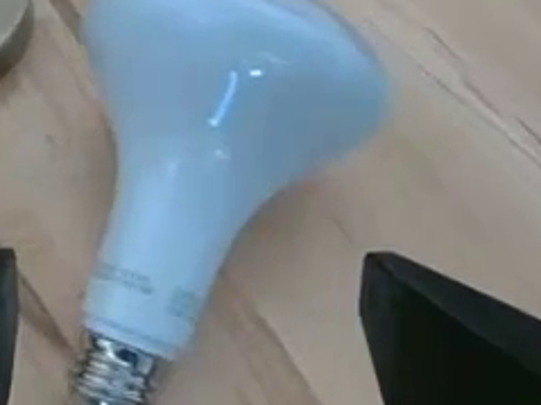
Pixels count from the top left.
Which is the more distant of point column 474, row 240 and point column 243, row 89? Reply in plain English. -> Farther: point column 474, row 240
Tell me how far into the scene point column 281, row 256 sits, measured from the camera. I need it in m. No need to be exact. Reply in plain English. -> Depth: 0.25 m.
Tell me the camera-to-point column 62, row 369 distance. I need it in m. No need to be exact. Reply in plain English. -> Its depth is about 0.21 m.
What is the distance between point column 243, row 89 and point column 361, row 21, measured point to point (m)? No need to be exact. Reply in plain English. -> roughly 0.13 m
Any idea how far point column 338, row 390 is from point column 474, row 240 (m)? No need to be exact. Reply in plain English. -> Best guess: 0.07 m.
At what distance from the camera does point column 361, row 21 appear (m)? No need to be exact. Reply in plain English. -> Around 0.31 m.
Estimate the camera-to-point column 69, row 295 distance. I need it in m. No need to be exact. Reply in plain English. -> Maybe 0.22 m.
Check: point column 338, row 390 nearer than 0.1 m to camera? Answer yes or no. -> no
